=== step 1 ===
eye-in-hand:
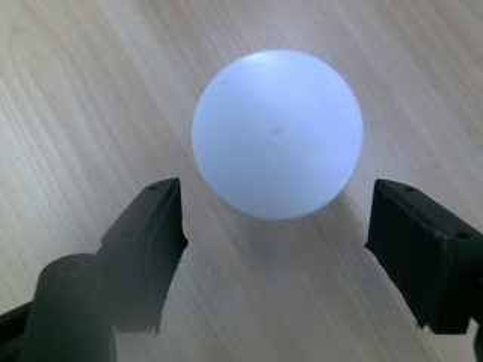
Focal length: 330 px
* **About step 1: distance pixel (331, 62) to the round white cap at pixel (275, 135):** 69 mm
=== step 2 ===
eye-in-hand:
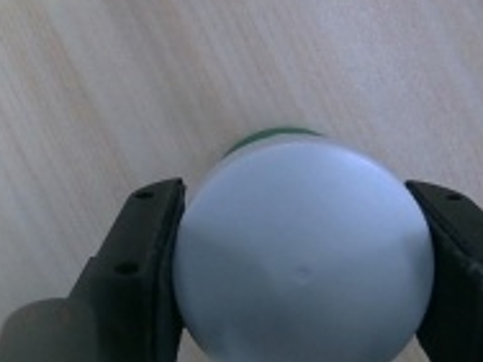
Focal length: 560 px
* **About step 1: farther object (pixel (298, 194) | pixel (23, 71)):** pixel (23, 71)
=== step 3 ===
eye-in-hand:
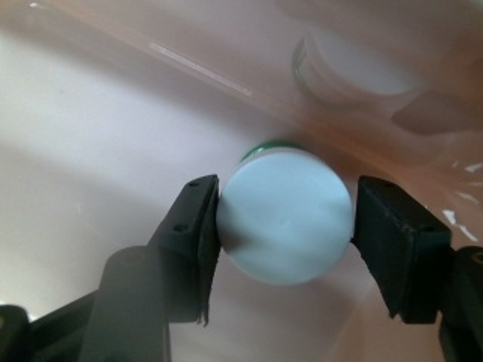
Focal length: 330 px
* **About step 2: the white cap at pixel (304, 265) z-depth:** 82 mm
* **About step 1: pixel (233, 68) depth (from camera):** 78 mm
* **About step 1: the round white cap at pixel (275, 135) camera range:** 78 mm
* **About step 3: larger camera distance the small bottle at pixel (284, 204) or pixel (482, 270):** the small bottle at pixel (284, 204)
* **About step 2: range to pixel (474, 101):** 137 mm
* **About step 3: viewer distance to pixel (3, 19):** 149 mm
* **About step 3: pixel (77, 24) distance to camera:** 147 mm
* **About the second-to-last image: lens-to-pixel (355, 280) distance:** 82 mm
